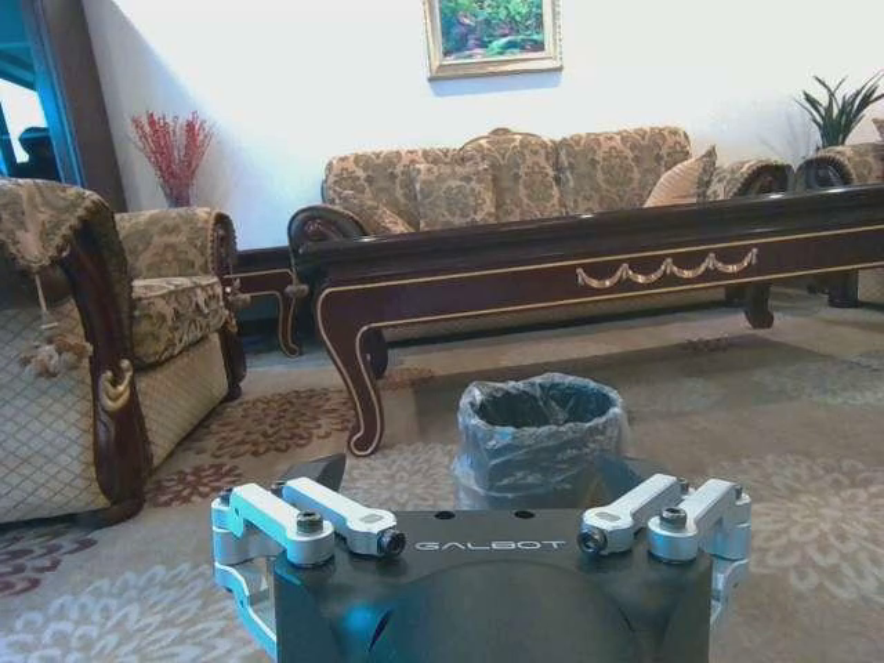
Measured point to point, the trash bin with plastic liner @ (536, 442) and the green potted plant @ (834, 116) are 358 centimetres apart.
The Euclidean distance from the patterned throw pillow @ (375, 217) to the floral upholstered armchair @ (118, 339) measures 152 centimetres.
